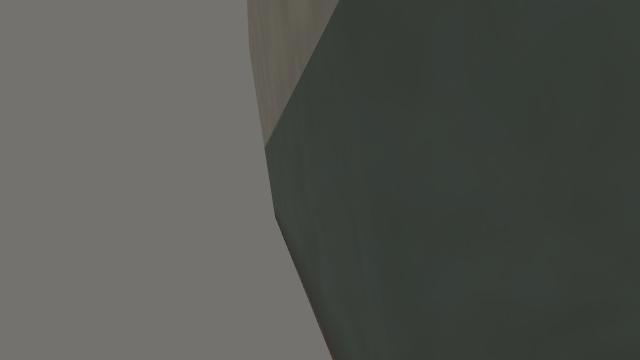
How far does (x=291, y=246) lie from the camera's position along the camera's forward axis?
267.1 centimetres

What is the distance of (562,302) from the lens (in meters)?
0.701

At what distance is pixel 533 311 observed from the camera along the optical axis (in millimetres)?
685

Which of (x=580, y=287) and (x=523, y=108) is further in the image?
(x=580, y=287)

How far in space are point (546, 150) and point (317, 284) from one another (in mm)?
1099

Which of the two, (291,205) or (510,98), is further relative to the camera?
(291,205)

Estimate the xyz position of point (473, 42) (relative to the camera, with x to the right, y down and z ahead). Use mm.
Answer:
(317, -284, 624)

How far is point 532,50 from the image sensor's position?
65.5 centimetres

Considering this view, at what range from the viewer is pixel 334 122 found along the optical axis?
2.436 feet

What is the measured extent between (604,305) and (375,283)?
0.586 m

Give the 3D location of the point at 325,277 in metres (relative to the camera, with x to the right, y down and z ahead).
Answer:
(0.022, 0.390, 1.209)

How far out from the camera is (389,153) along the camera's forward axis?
595 mm

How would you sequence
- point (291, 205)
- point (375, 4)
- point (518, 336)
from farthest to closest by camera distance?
1. point (291, 205)
2. point (518, 336)
3. point (375, 4)

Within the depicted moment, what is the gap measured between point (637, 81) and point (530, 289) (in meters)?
0.561

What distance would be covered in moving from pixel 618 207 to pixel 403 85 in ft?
2.036

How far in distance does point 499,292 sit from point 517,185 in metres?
0.238

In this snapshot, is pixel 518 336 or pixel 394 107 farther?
pixel 518 336

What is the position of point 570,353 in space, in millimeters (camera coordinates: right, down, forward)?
(591, 409, 713)

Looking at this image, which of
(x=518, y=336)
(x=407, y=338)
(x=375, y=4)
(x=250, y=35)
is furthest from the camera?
(x=250, y=35)

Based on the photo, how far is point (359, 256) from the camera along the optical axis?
2.332 ft

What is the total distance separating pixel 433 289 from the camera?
62.9 cm

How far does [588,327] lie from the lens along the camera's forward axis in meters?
0.721

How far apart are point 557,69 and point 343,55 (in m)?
0.485
